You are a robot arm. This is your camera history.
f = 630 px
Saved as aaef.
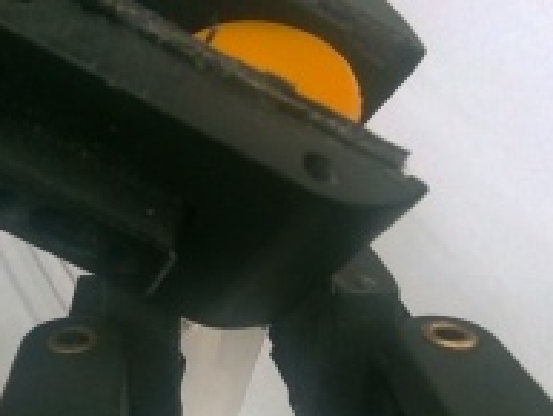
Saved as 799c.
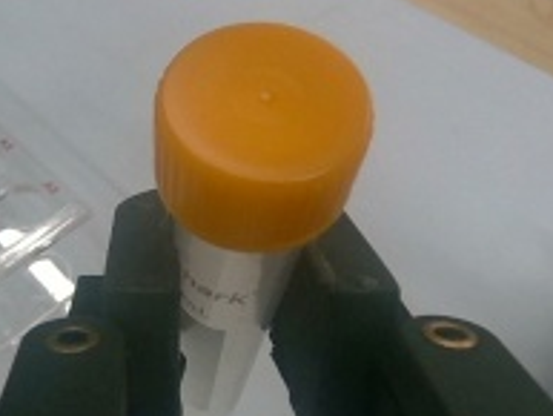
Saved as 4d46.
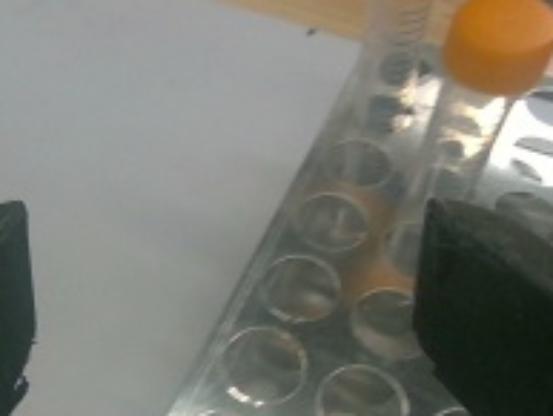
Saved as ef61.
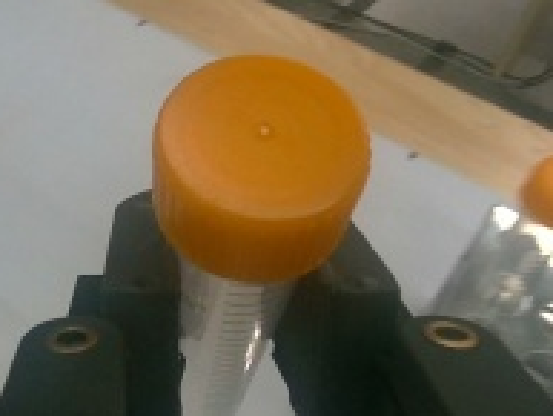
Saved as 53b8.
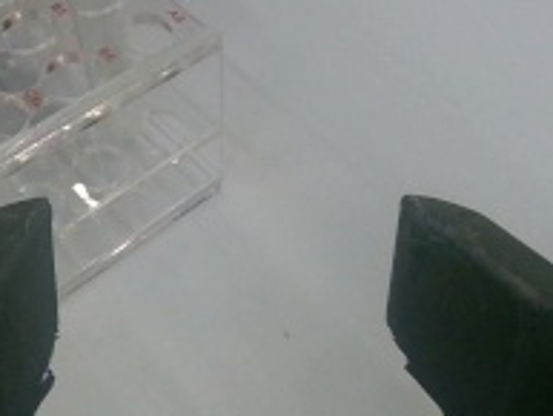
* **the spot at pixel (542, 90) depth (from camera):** 27.2 cm
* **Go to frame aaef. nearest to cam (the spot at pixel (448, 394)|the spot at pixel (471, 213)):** The spot at pixel (448, 394)
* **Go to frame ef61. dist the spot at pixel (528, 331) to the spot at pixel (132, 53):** 28.9 cm
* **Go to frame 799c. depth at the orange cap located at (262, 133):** 5.1 cm
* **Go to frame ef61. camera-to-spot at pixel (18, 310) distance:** 27.1 cm
